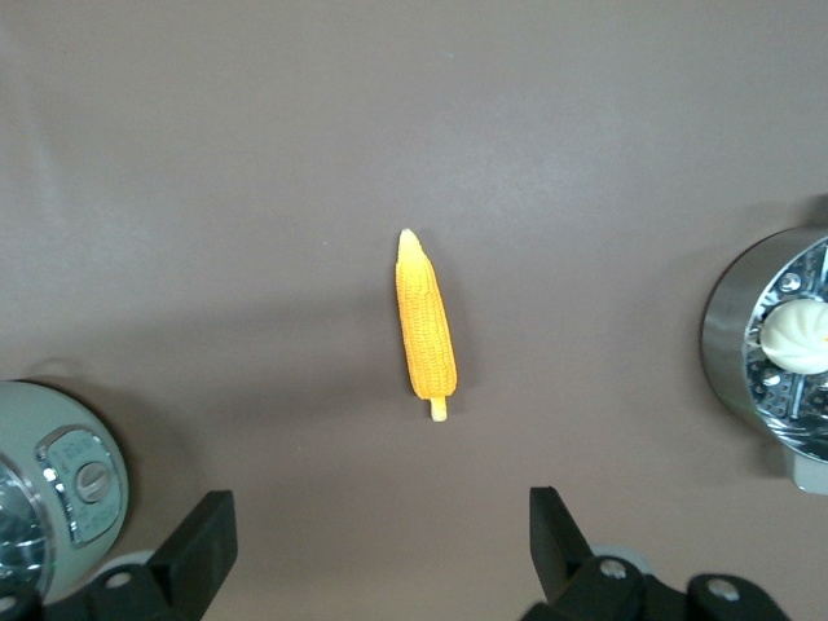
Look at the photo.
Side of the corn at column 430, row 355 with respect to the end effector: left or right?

Hmm, right.

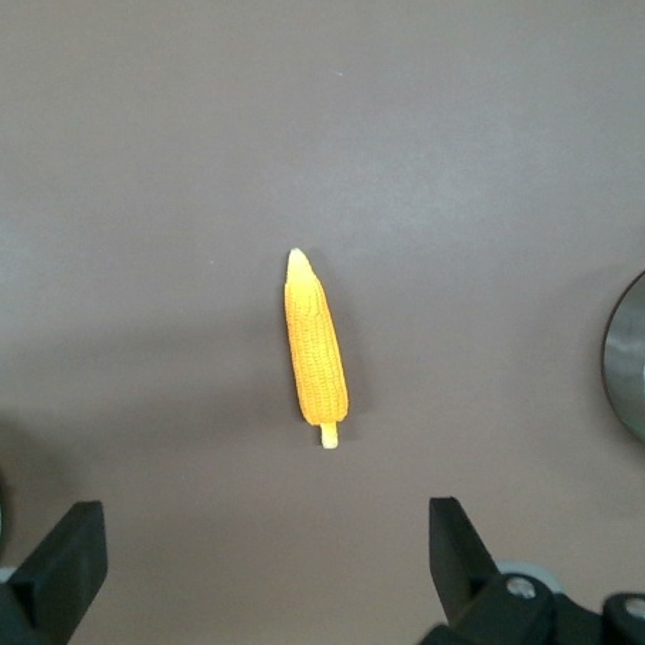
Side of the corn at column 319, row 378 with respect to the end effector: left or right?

Hmm, right.

